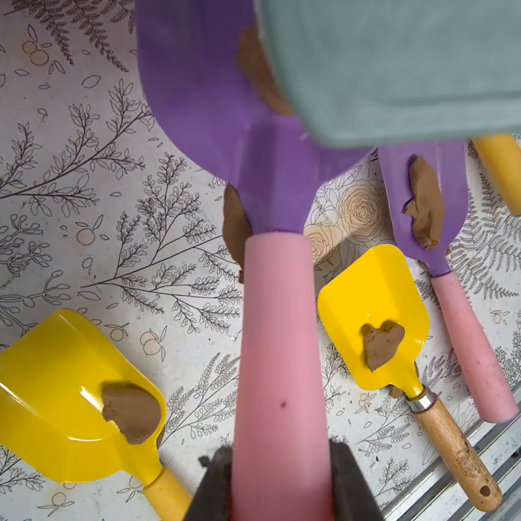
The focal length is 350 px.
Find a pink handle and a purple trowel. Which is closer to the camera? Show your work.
Pink handle: pixel (279, 474), depth: about 7.3 cm
Purple trowel: pixel (496, 405), depth: about 24.0 cm
Comparison: 7.3 < 24.0
Closer to the camera: pink handle
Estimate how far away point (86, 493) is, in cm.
19.8
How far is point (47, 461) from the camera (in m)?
0.180
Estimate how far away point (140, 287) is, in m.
0.205
